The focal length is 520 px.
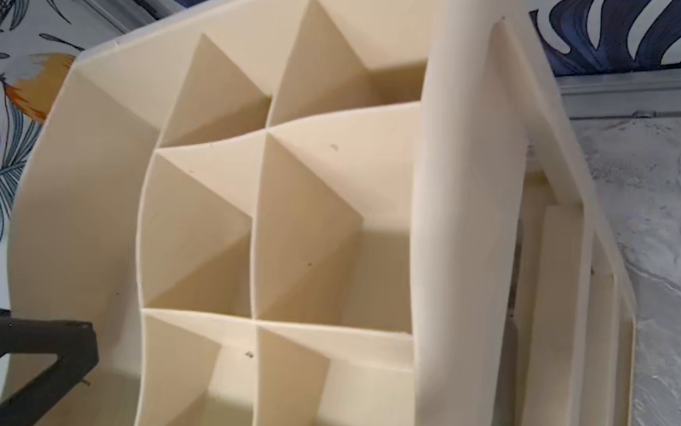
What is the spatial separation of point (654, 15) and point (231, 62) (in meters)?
0.354

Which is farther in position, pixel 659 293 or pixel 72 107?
pixel 659 293

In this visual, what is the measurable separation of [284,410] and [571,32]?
410 mm

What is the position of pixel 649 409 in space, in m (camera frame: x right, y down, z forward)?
(0.191, 0.113, 0.293)

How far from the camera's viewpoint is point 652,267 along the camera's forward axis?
0.328m

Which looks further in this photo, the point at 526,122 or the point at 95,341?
the point at 95,341

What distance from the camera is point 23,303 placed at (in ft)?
0.778

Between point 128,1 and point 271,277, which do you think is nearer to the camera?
point 271,277

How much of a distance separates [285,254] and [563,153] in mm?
94

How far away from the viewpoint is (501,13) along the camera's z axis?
133 mm

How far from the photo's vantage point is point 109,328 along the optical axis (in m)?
0.252

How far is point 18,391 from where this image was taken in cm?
21.6

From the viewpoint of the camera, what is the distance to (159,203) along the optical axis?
0.187 metres

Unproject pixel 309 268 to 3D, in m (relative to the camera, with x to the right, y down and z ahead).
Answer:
(-0.009, 0.017, 0.165)

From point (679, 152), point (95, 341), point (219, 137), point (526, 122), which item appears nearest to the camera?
point (526, 122)

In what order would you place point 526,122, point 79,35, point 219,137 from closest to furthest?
point 526,122
point 219,137
point 79,35

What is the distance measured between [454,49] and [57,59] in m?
0.569

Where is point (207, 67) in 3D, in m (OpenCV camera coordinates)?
(-0.047, -0.049, 0.199)

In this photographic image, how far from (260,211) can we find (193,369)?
2.99 inches

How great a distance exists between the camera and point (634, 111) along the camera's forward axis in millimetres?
385

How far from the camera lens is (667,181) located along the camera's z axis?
13.67 inches

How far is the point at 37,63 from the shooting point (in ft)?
1.866

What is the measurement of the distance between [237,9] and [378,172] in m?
0.075
